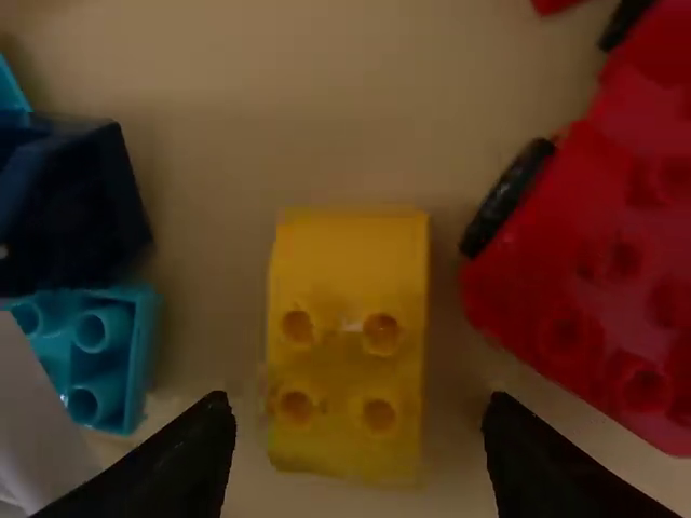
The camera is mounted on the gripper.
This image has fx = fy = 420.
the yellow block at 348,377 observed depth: 8.2 cm
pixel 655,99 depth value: 6.7 cm
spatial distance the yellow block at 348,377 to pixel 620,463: 6.7 cm
